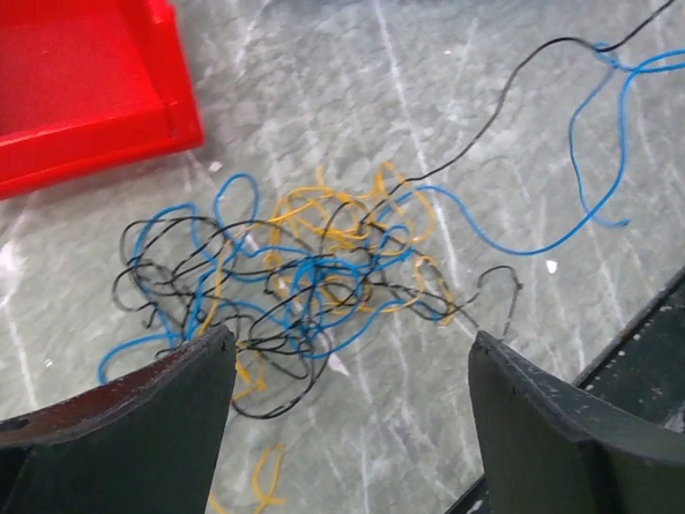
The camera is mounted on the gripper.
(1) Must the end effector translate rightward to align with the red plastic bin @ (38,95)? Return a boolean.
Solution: false
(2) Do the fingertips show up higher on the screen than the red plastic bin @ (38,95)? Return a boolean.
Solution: false
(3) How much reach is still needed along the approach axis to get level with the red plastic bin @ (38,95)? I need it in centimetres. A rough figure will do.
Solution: 18 centimetres
